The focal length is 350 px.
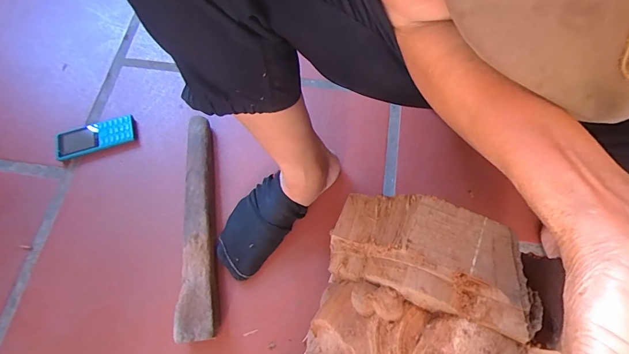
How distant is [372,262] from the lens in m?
0.255

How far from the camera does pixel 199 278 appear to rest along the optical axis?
47.6cm

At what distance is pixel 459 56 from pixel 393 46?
0.066 meters

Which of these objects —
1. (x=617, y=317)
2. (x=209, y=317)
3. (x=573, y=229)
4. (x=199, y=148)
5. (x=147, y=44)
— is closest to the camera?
(x=617, y=317)

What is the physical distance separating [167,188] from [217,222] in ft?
0.366

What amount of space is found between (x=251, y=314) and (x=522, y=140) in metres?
0.409

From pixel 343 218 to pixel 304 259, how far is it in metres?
0.247

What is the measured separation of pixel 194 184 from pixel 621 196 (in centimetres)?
47.9

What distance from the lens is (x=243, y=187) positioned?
0.559 metres

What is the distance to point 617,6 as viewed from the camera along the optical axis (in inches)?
7.01

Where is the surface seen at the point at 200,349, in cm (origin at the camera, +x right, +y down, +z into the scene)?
(-15.3, 23.2, 47.5)

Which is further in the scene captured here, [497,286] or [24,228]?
[24,228]

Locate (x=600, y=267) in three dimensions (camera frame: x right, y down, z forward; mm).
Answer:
(125, 39, 154)

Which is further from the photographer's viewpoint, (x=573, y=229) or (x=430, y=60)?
(x=430, y=60)

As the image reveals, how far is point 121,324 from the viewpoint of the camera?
1.640ft

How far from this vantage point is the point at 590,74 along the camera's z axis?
202mm

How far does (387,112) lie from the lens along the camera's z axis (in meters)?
0.611

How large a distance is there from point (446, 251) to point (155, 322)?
0.446 meters

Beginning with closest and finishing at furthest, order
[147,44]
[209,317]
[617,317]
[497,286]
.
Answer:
[617,317]
[497,286]
[209,317]
[147,44]

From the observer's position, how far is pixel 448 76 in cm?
25.3

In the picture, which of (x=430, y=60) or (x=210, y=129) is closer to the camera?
(x=430, y=60)

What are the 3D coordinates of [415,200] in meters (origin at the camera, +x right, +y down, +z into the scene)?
(0.071, 0.017, 0.246)

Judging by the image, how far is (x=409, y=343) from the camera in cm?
23.5
